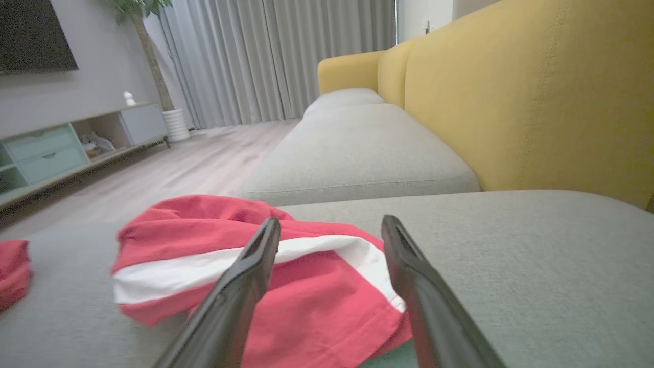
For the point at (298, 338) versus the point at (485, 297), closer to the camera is the point at (298, 338).
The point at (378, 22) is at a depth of 2.96 m.
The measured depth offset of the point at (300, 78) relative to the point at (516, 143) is 2.84 m.
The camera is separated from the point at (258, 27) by 3.08 m.
